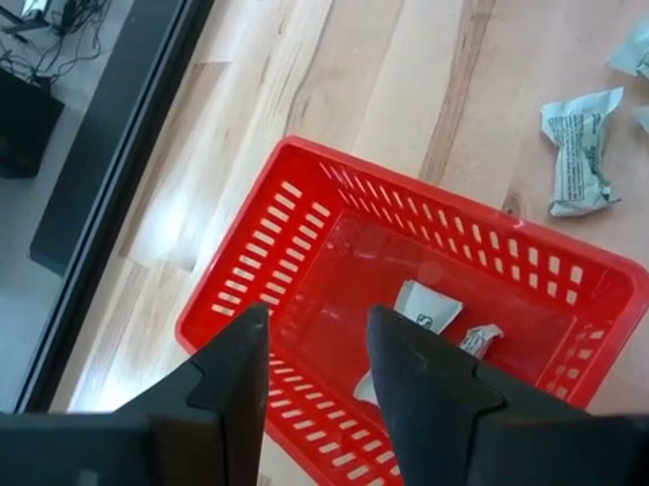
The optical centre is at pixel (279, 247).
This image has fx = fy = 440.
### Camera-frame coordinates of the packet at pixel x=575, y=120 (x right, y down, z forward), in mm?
(126, -54, 184)

